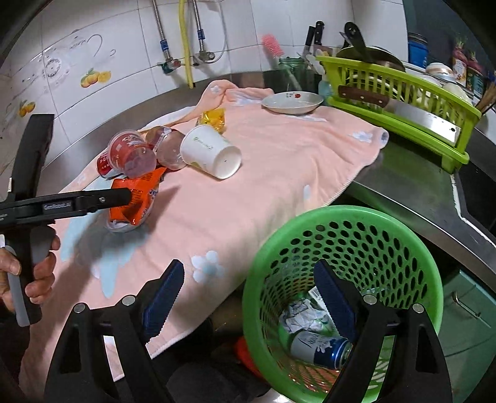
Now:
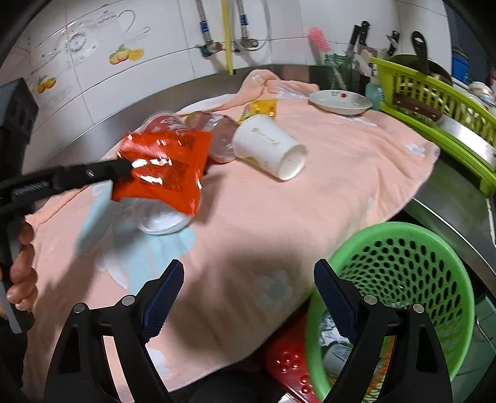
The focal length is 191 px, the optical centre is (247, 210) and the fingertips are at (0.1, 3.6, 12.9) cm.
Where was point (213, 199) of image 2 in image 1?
[166, 201]
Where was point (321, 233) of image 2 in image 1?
[250, 221]
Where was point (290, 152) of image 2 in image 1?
[222, 153]
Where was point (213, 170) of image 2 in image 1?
[168, 177]
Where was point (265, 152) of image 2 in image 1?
[203, 157]
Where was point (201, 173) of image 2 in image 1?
[158, 181]
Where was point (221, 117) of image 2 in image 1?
[170, 130]
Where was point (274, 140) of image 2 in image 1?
[209, 146]
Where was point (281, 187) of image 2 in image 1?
[219, 185]
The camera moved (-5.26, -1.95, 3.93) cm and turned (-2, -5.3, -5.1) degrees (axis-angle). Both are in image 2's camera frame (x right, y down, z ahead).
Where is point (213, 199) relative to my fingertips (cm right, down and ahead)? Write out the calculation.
Same point in image 1: (166, 201)
Lens distortion: too large to triangulate
Depth by eye: about 23.8 cm
Right of the camera = (x - centre x) * depth / focal length = (213 - 247) * 23.8 / 191 = -4.2 cm
Down from the camera = (y - centre y) * depth / focal length = (199 - 210) * 23.8 / 191 = -1.4 cm
Offset = (right, down, depth) - fingertips = (-4.2, -1.4, 23.8) - (0.1, 3.6, 12.9) = (-4.3, -5.0, 10.9) cm
Between the fingers? no
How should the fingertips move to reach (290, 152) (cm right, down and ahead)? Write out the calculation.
Same point in image 1: (222, 153)
Lens distortion: small
Corrected for the turn = (222, 153) rotated by (2, 5.3, 5.1) degrees = (245, 145)
Shift in x = 245 - 290 = -45 px
Pixels from centre = 245 - 247 = -2 px
Depth = (focal length * move right - pixels from centre * move ahead) / shift = (191 * (-5.26) - (-2) * 3.93) / (-45) = (-1004.66 - (-7.86)) / (-45) = -996.8 / (-45) = 22.2 cm
Right of the camera: about 5.2 cm
Down from the camera: about -7.2 cm
Offset = (right, down, depth) - fingertips = (5.2, -7.2, 22.2) - (0.1, 3.6, 12.9) = (5.1, -10.8, 9.3) cm
Between the fingers? no
